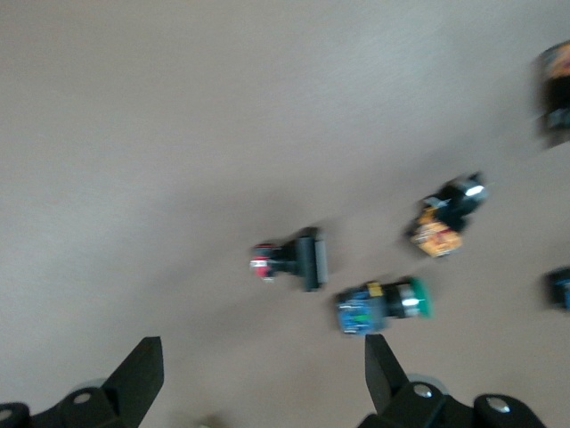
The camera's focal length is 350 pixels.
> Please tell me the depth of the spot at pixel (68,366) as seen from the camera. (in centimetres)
roughly 34.4 cm
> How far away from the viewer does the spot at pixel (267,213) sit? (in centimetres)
roughly 31.3 cm
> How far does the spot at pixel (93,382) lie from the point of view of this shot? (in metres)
roughly 0.346 m
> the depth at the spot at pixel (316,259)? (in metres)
roughly 0.291 m
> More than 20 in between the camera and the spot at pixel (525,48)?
no
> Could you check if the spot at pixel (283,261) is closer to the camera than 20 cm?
no
